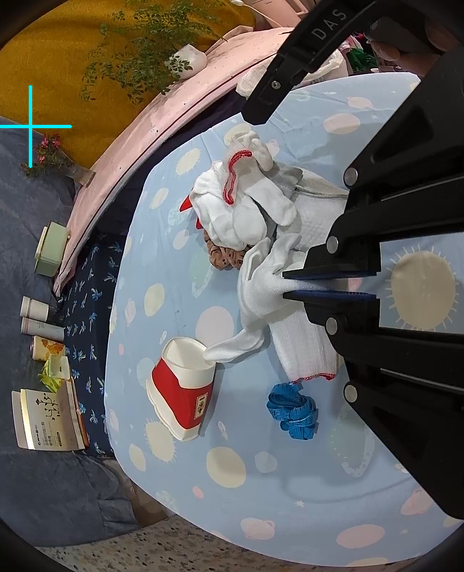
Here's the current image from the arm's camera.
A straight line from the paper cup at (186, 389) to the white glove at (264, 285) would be 11 cm long.
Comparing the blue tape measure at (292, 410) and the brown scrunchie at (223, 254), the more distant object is the brown scrunchie.
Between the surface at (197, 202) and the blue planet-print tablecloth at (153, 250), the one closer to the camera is the surface at (197, 202).
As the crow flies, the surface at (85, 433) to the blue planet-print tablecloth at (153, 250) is 55 cm.
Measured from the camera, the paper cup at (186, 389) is 17 cm away.
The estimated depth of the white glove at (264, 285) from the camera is 12 cm.
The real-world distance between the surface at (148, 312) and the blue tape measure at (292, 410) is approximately 23 cm.
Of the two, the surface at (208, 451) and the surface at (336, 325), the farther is the surface at (208, 451).
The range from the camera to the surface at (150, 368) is 26 cm.
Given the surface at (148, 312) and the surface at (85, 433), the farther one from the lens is the surface at (85, 433).
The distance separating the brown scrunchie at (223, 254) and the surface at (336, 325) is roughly 16 cm.
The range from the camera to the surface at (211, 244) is 24 cm.
